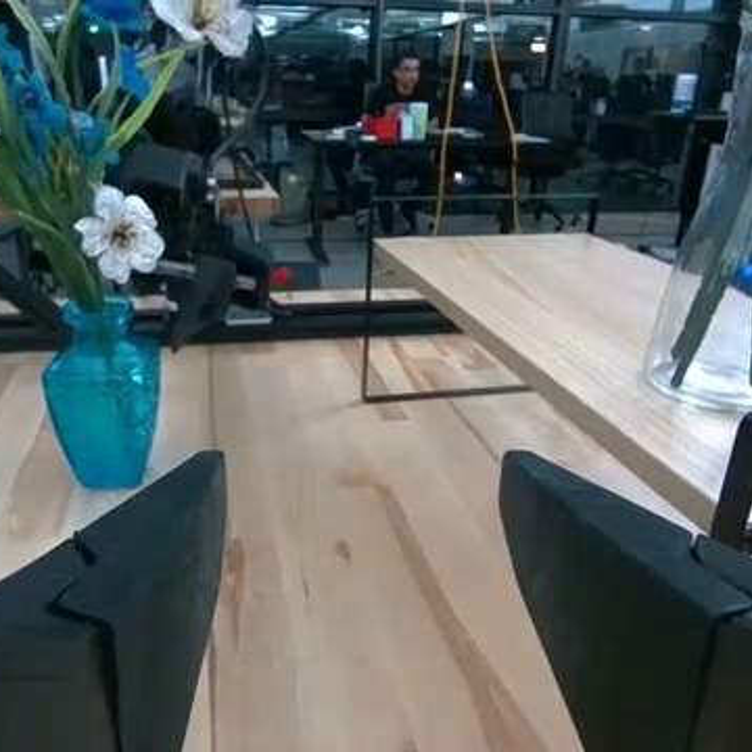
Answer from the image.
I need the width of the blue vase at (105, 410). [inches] Edge to edge, the blue vase at (105, 410) spans 2.9 in.
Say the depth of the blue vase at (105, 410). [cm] Relative to the camera, the blue vase at (105, 410) sits at a depth of 43.8 cm.
